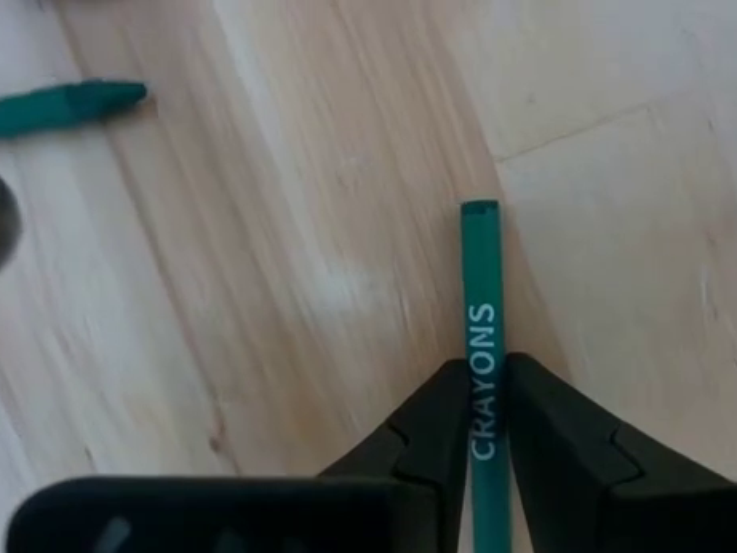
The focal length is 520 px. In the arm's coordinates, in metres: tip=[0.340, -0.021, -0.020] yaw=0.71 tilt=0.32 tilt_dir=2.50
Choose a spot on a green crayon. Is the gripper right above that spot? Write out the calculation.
Green crayon: at (478, 320)
Where the gripper would land: (491, 384)
Gap right in the image ≈ -0.002 m
Gap up in the image ≈ 0.015 m
Image right, in the arm's axes = (cos(yaw), sin(yaw)) = (cos(0.71), sin(0.71)) = (0.758, 0.652)
Image up, in the arm's axes = (-sin(yaw), cos(yaw)) = (-0.652, 0.758)
Move = gap right × image right + gap up × image up = -0.002 × (0.758, 0.652) + 0.015 × (-0.652, 0.758) = (-0.011, 0.010) m
Target = tip + move = (0.340, -0.021) + (-0.011, 0.010) = (0.329, -0.011) m
Distance to move = √((-0.011)² + 0.010²) = 0.015 m
Lined up (within 0.02 m)? 0.015 < 0.02, so yes
